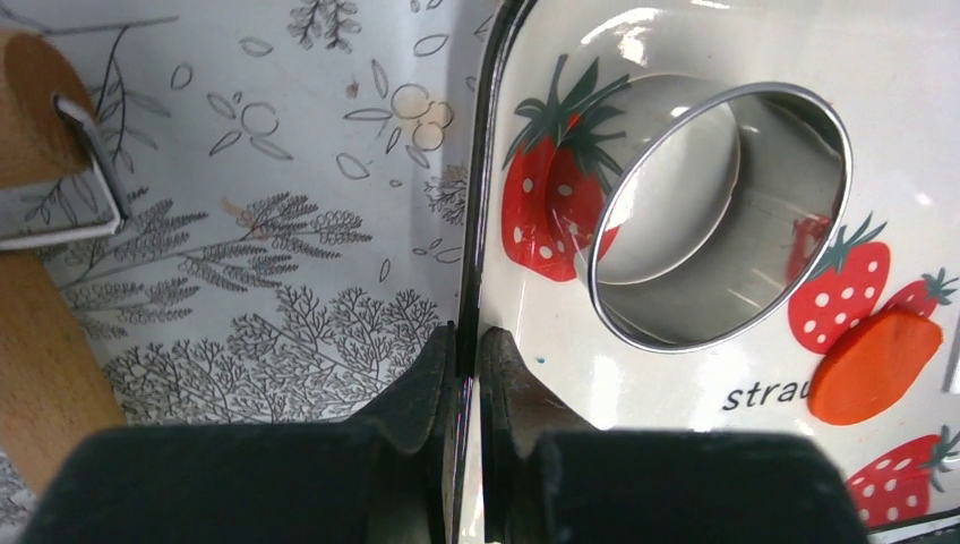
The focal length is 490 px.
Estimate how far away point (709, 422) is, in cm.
20.6
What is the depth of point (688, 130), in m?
0.140
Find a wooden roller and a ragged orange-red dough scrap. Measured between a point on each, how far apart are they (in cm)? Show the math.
Wooden roller: at (58, 405), depth: about 11.4 cm
Ragged orange-red dough scrap: at (874, 362), depth: about 20.9 cm
Offset across the image: about 27.2 cm
Depth offset = 20.9 - 11.4 = 9.5 cm
Total distance = sqrt(offset across the image^2 + depth offset^2) = sqrt(27.2^2 + 9.5^2) = 28.8 cm
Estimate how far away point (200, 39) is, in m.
0.106
